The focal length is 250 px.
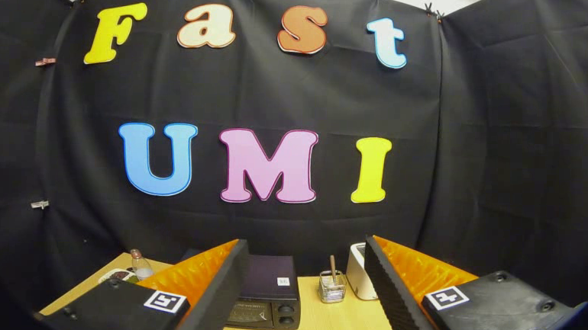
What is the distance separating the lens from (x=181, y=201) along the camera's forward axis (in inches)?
35.28

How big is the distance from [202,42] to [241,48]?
0.567 ft

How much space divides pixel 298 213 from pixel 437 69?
3.454 ft

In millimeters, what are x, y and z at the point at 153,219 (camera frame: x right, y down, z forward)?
(-569, 268, 883)

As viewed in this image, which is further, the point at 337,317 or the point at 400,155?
the point at 400,155

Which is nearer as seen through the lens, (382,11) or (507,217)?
(507,217)

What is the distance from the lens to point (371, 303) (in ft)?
2.217

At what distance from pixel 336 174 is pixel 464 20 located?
116.0 cm

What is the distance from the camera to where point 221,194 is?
0.916m

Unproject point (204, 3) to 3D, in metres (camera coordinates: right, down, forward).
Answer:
(-0.417, -0.795, 0.827)

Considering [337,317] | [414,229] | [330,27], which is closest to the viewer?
[337,317]

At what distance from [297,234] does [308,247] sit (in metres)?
0.085

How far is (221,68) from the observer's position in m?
0.878

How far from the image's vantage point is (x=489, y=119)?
2.626 ft

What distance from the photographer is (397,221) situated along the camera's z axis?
1.056 m

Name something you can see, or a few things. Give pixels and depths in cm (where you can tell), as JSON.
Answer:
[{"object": "toaster oven", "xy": [269, 296], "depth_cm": 51.3}, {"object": "container", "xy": [359, 270]}, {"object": "small glass holder", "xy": [332, 287]}, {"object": "little bottle", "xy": [141, 264], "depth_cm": 60.0}]

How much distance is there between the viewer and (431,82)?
3.398ft

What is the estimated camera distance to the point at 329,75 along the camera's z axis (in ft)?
3.131
